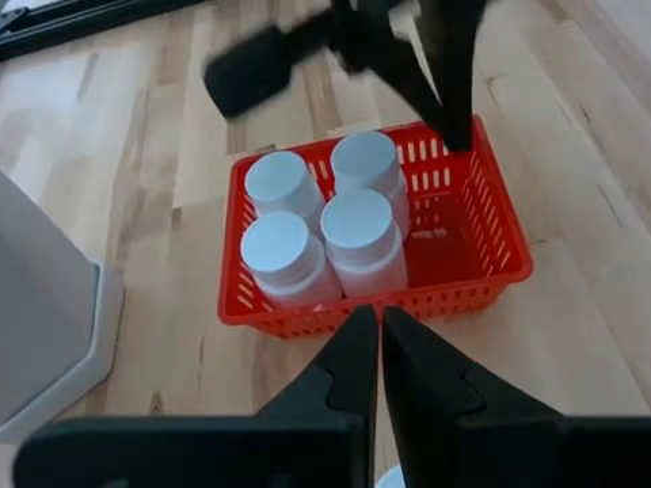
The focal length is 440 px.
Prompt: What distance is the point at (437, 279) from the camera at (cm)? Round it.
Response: 28 centimeters

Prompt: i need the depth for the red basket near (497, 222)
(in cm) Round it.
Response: 24 centimeters

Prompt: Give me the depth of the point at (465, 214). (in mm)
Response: 285 millimeters

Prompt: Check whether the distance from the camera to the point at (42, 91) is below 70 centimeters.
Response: yep

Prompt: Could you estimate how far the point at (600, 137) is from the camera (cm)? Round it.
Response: 32 centimeters

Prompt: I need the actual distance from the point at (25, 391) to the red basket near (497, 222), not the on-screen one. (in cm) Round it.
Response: 29 centimeters

